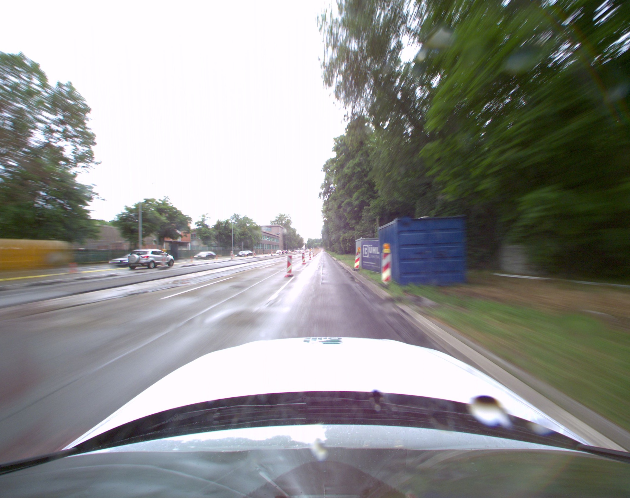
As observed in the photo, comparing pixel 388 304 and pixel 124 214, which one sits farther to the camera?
pixel 124 214

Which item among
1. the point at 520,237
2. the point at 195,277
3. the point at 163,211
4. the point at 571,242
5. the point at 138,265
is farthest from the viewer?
the point at 163,211

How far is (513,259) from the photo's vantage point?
33.1 feet

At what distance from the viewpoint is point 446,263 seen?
8.19 metres

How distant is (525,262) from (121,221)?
4364cm

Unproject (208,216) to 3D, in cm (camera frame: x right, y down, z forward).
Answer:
(-2825, -774, 6000)

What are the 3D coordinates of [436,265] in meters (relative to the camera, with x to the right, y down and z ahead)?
(4.07, 0.60, 8.17)

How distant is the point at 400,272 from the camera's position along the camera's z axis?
8235 mm

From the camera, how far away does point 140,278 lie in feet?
41.3

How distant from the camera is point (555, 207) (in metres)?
5.70

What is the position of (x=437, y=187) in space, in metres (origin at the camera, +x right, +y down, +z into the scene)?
(6.82, -3.41, 13.64)

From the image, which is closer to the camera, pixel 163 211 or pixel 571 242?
pixel 571 242

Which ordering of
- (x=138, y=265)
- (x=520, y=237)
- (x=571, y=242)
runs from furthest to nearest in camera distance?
1. (x=138, y=265)
2. (x=520, y=237)
3. (x=571, y=242)

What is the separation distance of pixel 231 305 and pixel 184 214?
43.5 meters

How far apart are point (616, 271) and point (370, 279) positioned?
7430 millimetres

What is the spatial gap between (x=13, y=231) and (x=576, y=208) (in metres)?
36.6

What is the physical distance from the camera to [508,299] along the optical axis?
594cm

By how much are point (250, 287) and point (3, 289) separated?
30.7 ft

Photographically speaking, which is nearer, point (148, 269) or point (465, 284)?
point (465, 284)

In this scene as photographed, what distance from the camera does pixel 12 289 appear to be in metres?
9.28

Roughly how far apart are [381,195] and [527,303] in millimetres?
11005

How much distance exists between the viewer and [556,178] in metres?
7.13

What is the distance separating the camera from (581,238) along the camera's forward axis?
7093mm
